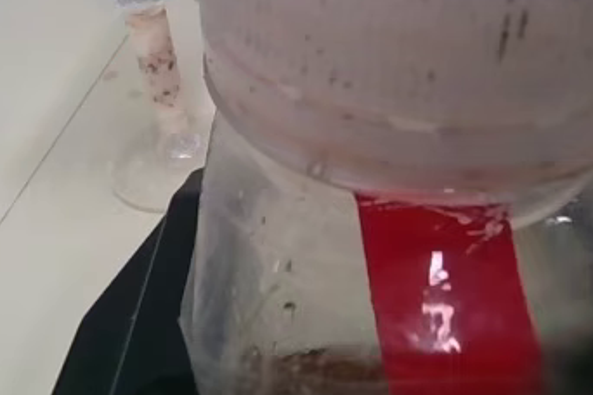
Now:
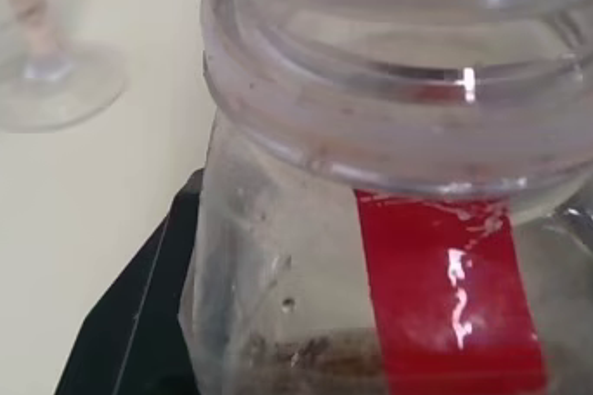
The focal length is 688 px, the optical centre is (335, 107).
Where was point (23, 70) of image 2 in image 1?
[156, 146]
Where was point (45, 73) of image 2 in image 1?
[176, 151]
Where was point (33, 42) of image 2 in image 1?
[167, 121]
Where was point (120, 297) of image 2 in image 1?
on the gripper
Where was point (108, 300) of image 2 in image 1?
on the gripper
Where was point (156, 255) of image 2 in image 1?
on the gripper
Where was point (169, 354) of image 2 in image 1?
on the gripper
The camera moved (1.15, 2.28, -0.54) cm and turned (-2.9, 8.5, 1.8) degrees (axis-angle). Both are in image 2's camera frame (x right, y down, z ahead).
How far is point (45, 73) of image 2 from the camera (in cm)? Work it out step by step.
Match in image 1: (176, 151)
Lens distortion: small
Without the rotation = (176, 151) rotated by (2.9, -8.5, -1.8) degrees = (65, 124)
Shift in y = 124 − 73 = 51 px
Pixels from centre = 124 − 107 = 17 px
Depth = (focal length × move down − pixels from centre × move ahead) ÷ shift = (688 × 2.28 − 17 × (-0.54)) ÷ 51 = (1568.64 − (-9.18)) ÷ 51 = 1577.82 ÷ 51 = 30.9 cm
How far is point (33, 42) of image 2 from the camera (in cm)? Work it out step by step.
Match in image 1: (167, 121)
Lens distortion: small
Without the rotation = (167, 121) rotated by (2.9, -8.5, -1.8) degrees = (54, 93)
Shift in y = 93 − 42 = 51 px
Pixels from centre = 93 − 107 = -14 px
Depth = (focal length × move down − pixels from centre × move ahead) ÷ shift = (688 × 2.28 − (-14) × (-0.54)) ÷ 51 = (1568.64 − 7.56) ÷ 51 = 1561.08 ÷ 51 = 30.6 cm
